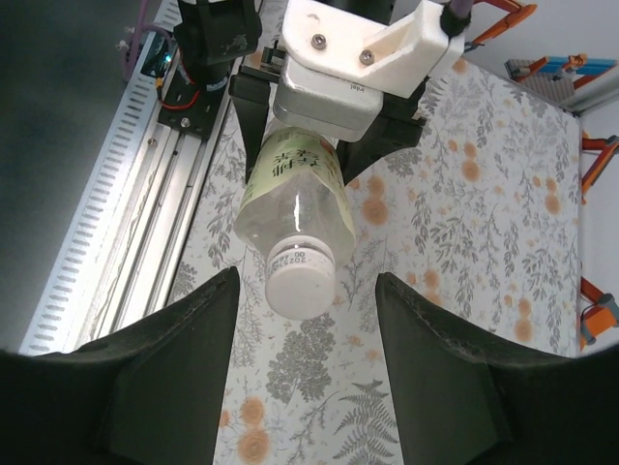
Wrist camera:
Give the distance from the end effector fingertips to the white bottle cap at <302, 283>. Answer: 0.6 cm
